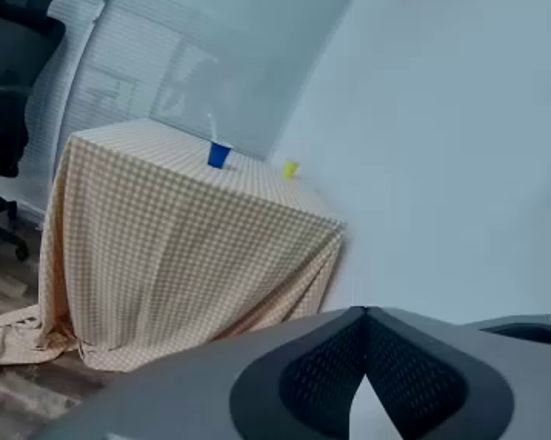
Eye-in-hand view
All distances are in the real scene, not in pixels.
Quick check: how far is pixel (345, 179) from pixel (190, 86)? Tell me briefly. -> 83.6 cm or so.
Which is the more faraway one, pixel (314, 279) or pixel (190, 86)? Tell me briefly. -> pixel (190, 86)
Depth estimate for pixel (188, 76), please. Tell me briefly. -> 100.7 cm from the camera.
